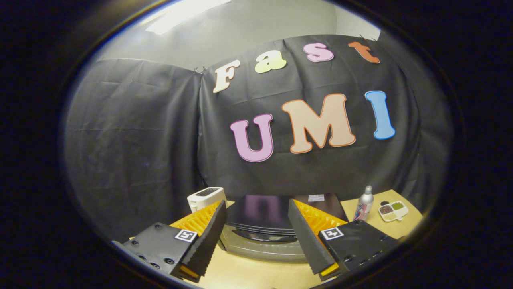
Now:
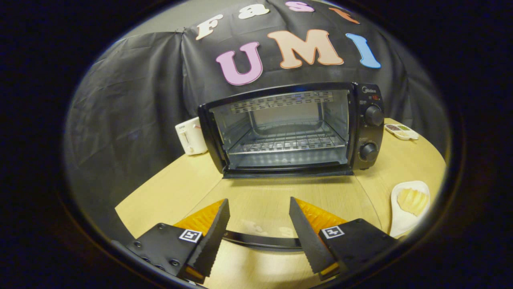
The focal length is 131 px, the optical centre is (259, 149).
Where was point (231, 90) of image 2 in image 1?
[242, 164]
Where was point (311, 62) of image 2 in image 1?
[321, 144]
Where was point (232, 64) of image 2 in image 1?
[245, 137]
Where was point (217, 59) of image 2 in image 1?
[231, 127]
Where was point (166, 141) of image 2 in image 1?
[177, 198]
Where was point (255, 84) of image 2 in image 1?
[265, 164]
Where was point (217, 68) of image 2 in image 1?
[231, 136]
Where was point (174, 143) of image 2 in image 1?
[184, 201]
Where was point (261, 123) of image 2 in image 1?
hidden
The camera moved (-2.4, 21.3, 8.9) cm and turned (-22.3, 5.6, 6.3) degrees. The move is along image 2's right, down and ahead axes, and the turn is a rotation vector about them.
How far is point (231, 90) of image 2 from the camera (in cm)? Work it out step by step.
Match in image 1: (242, 164)
Lens distortion: too large to triangulate
Depth by eye: about 70.6 cm
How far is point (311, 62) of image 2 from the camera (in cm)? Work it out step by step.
Match in image 1: (321, 144)
Lens distortion: too large to triangulate
Depth by eye: about 48.1 cm
